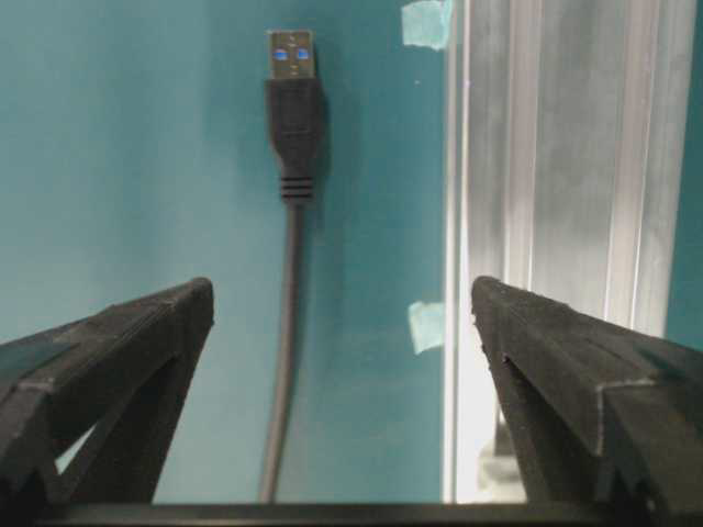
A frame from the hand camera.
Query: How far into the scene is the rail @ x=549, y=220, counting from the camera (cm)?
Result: around 19.5 cm
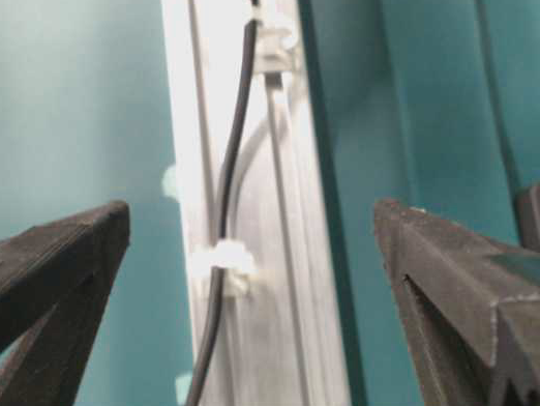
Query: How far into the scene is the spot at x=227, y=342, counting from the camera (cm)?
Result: around 27.1 cm
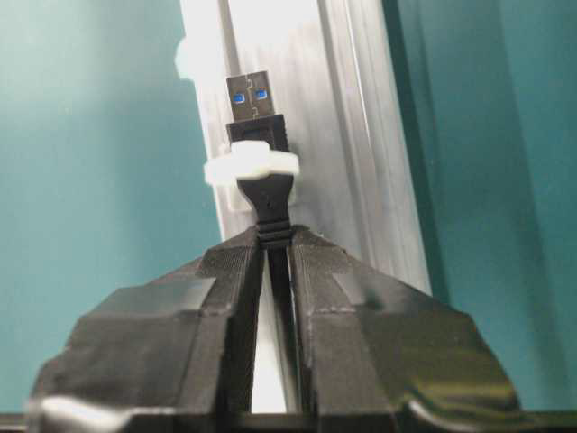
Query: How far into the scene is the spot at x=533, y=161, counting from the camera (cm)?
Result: around 20.0 cm
